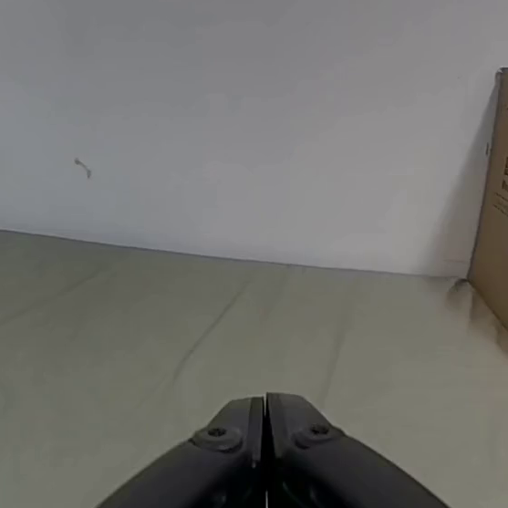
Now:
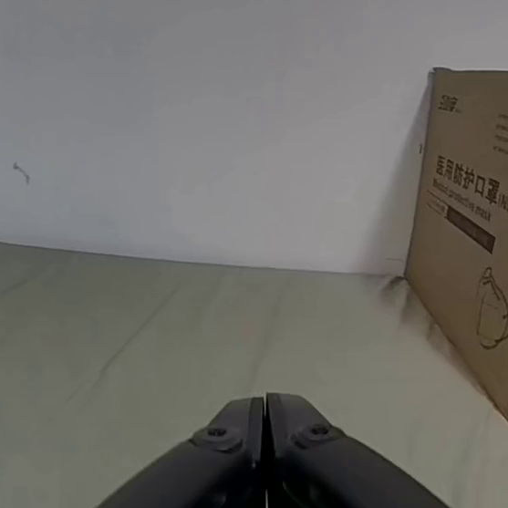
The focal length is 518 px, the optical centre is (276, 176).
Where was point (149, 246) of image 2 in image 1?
[212, 244]
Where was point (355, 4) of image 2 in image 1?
[424, 2]
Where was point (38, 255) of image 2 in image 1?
[99, 251]
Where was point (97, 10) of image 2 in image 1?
[163, 4]
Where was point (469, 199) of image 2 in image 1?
out of view
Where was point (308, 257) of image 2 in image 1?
[373, 258]
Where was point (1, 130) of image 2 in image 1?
[62, 125]
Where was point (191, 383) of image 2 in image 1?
[267, 384]
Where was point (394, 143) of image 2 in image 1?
[461, 144]
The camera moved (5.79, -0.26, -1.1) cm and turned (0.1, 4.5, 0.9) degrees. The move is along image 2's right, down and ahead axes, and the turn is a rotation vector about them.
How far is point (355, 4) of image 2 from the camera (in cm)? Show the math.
Match in image 1: (424, 2)
Lens distortion: too large to triangulate
Depth by eye ≈ 110.1 cm
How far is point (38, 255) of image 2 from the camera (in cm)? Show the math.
Match in image 1: (99, 251)
Lens distortion: too large to triangulate
Depth by eye ≈ 107.0 cm
